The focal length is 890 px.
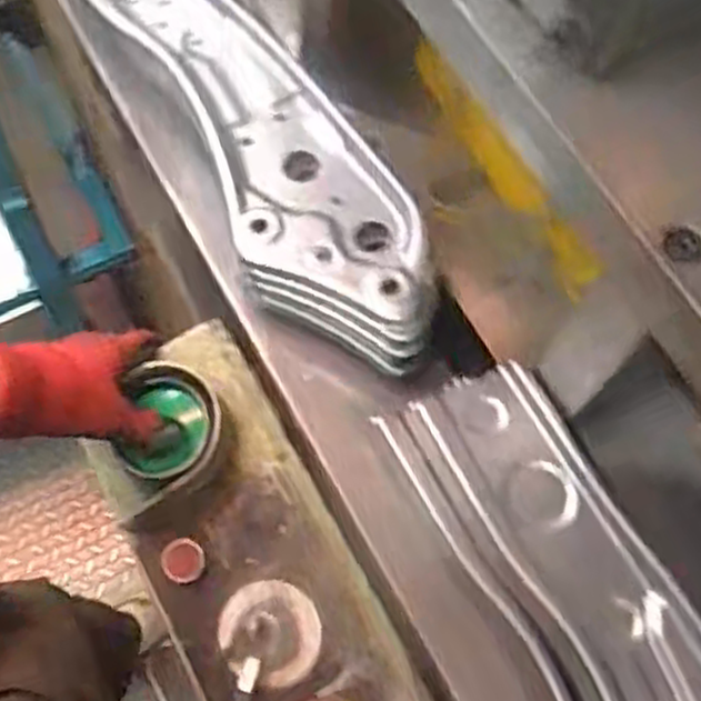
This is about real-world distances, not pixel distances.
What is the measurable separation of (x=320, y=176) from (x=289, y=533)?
0.816 feet

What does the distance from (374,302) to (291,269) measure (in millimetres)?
59

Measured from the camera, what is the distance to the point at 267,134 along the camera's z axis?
0.640 m

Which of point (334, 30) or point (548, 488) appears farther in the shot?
point (334, 30)

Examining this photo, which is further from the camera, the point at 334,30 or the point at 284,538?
the point at 334,30

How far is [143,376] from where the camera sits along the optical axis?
0.604 m

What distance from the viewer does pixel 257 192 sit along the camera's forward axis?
0.621 metres

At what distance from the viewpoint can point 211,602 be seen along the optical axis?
587 mm

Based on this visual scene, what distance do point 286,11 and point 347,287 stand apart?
0.255m

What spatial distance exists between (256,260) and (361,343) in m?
0.091

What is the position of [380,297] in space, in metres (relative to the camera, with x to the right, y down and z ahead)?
(0.017, -0.033, 0.583)

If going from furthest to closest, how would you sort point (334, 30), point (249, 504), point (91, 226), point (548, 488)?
point (91, 226) → point (334, 30) → point (249, 504) → point (548, 488)

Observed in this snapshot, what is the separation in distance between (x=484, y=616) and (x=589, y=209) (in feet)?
0.905

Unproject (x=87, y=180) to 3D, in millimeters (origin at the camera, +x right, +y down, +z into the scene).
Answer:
(-377, -240, 1250)

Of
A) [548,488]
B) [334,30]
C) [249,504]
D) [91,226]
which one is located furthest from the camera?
[91,226]

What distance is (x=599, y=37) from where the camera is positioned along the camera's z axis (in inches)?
17.85

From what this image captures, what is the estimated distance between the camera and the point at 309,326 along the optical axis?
617 millimetres

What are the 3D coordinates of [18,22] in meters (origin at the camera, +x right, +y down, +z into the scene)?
(-0.399, -0.390, 1.055)

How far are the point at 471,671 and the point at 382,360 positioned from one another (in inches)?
8.47

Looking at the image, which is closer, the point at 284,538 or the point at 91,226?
the point at 284,538

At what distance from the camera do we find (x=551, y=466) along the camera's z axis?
550 mm

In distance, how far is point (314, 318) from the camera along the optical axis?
0.613m

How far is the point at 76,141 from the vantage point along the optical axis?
3.965ft
